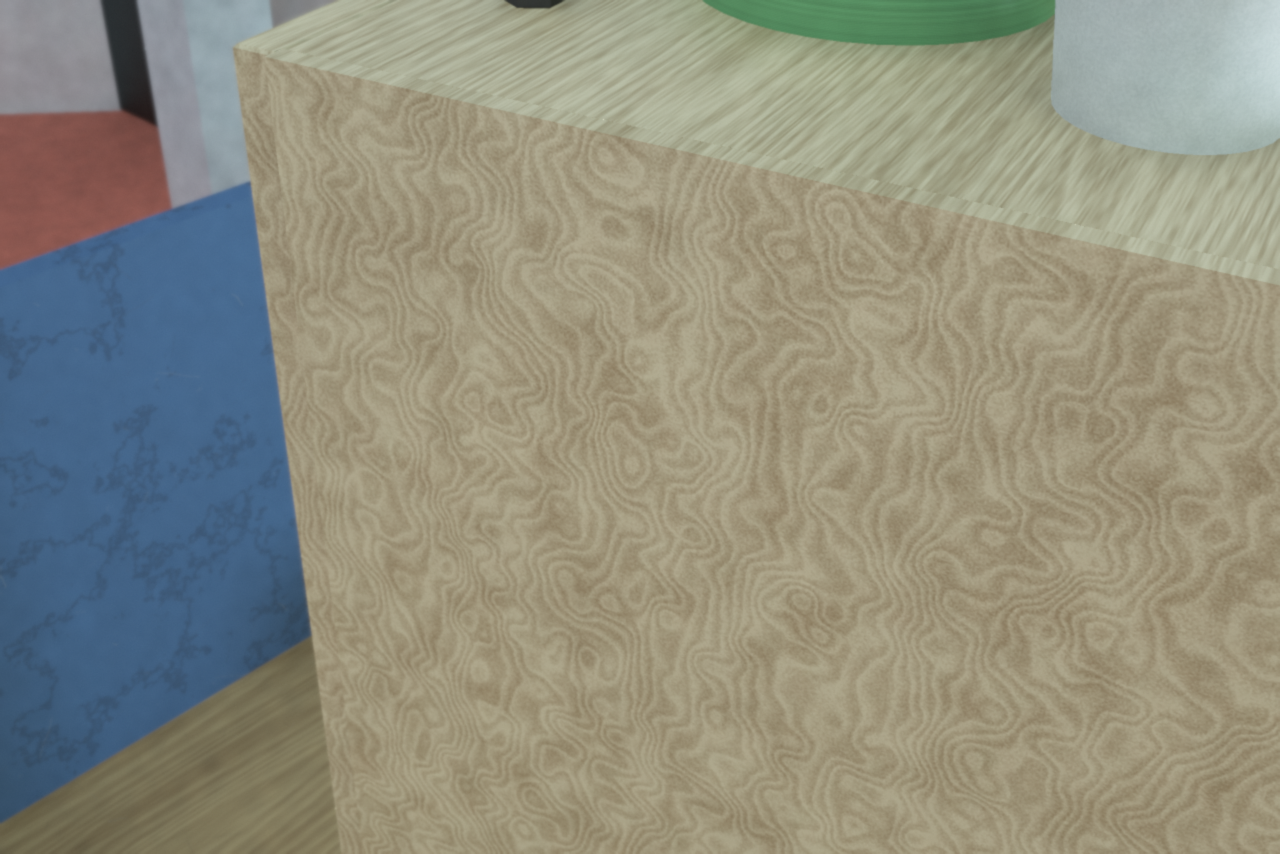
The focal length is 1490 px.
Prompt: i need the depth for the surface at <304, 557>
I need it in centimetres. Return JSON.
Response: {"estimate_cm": 47.3}

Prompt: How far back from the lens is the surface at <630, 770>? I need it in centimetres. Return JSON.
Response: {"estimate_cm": 44.0}

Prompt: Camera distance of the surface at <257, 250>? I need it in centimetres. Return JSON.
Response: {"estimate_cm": 96.9}

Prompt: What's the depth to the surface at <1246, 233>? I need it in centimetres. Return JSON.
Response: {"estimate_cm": 29.9}

